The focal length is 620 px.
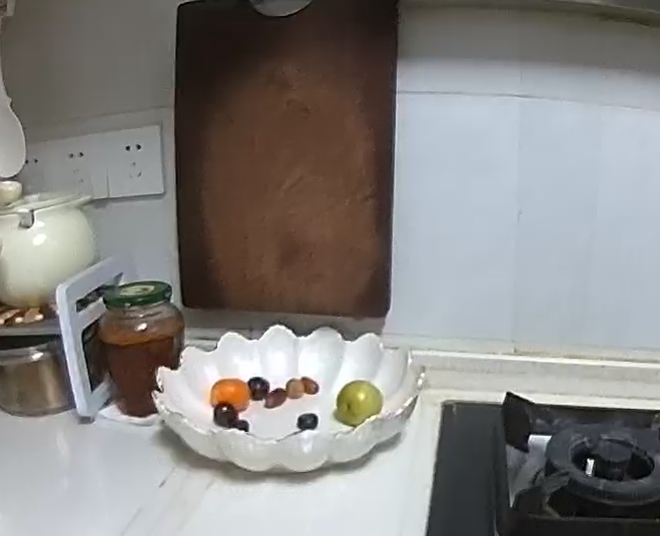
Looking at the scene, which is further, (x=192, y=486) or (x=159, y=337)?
(x=159, y=337)

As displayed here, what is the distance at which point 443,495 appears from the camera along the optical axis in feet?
1.690

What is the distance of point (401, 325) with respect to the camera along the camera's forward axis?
0.765 meters

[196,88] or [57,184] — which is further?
[57,184]

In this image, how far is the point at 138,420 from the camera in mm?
692

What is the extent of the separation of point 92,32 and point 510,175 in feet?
1.901

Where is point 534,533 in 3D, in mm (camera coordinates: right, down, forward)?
(148, 190, 402)

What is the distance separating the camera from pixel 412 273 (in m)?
0.747

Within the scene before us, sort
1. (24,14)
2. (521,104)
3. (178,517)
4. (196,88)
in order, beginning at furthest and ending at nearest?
(24,14) > (196,88) > (521,104) > (178,517)

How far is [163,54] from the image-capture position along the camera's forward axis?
750 mm

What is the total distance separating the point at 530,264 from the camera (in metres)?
0.712

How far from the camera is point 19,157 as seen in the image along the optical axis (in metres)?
0.721

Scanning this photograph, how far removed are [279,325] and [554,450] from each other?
1.345 feet

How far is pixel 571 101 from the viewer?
0.658 m

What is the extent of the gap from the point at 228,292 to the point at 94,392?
0.682ft

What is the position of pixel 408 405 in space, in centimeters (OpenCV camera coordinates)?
(7.3, 12.8, 56.8)

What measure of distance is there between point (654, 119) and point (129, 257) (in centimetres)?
69.3

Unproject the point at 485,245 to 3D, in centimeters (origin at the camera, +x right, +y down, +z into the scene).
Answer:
(18.3, -2.9, 71.9)

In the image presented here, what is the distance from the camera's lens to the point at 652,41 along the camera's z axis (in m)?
0.617

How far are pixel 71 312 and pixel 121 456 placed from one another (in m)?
0.170

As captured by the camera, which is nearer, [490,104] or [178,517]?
[178,517]

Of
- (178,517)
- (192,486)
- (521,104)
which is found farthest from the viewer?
(521,104)

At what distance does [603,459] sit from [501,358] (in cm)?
26.7
